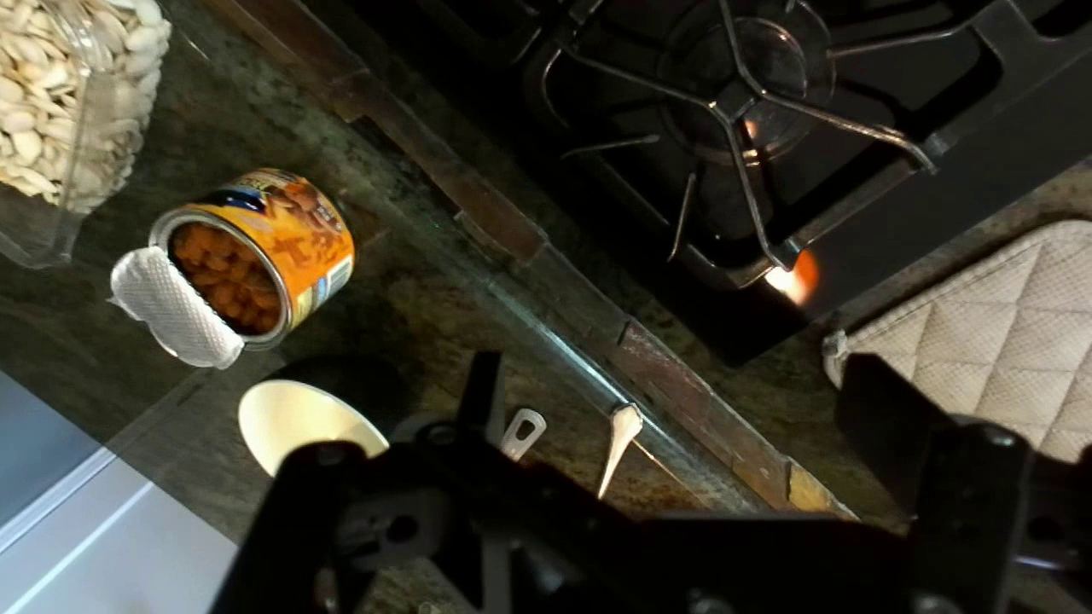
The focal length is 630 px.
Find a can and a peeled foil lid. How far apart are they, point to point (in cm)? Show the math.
Can: pixel (275, 211), depth: about 32.4 cm
Peeled foil lid: pixel (157, 297), depth: about 34.1 cm
Gap in the image plane: about 8.4 cm
Depth gap = 34.1 - 32.4 = 1.7 cm
Distance = sqrt(gap in the image plane^2 + depth gap^2) = sqrt(8.4^2 + 1.7^2) = 8.6 cm
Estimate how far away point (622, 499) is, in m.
0.417
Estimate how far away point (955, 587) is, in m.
0.071
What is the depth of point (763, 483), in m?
0.520
